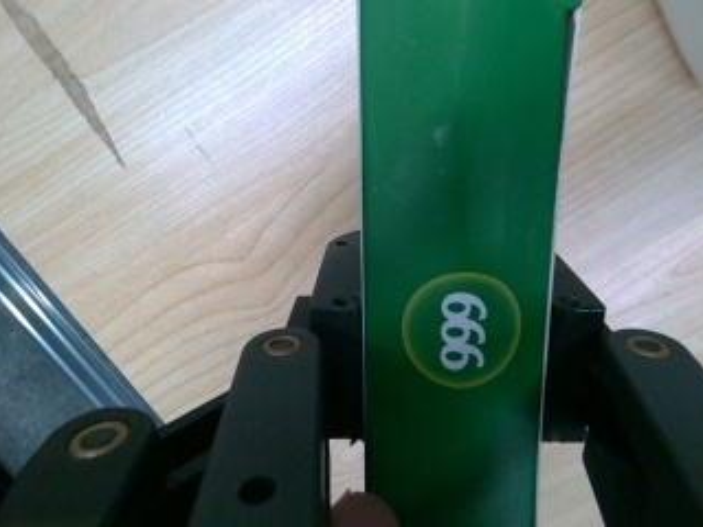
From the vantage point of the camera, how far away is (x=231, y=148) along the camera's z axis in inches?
8.68

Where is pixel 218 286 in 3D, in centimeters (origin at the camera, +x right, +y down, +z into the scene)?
(-6.5, 1.1, 23.9)

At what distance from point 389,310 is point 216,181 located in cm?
17.2

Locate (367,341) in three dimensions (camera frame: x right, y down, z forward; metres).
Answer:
(0.003, 0.012, 0.076)

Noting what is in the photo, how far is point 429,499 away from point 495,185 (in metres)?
0.053

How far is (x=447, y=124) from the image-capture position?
0.223 ft

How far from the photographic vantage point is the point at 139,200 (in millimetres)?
231

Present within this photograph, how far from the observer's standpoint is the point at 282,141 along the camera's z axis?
21.8 cm

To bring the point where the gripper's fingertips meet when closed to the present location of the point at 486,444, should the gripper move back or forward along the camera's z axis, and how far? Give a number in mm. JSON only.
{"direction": "back", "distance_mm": 35}

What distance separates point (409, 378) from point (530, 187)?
35 millimetres

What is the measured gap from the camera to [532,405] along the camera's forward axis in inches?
2.94

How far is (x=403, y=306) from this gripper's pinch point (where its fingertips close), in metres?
0.039

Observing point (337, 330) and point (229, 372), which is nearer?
point (337, 330)

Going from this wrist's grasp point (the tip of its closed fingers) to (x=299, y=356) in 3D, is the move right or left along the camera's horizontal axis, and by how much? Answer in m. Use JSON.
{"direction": "left", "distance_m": 0.026}

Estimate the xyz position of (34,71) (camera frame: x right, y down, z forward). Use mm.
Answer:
(-140, -85, 219)

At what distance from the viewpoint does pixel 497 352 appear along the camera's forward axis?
0.241ft

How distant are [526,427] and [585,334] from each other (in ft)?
0.062

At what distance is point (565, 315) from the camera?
3.10 inches

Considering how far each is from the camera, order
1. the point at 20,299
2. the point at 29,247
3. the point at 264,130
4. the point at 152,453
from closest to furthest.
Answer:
the point at 152,453, the point at 264,130, the point at 29,247, the point at 20,299

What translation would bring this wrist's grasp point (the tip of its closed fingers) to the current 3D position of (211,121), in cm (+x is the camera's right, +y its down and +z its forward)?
(-8.1, -7.0, 10.7)

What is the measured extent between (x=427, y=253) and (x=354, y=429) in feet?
0.118

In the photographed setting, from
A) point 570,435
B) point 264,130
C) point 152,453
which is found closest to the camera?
point 152,453

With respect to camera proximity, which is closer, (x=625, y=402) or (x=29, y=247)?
(x=625, y=402)

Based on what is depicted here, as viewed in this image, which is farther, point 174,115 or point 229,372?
point 229,372

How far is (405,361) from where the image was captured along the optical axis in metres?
0.076

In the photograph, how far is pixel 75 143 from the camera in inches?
8.89
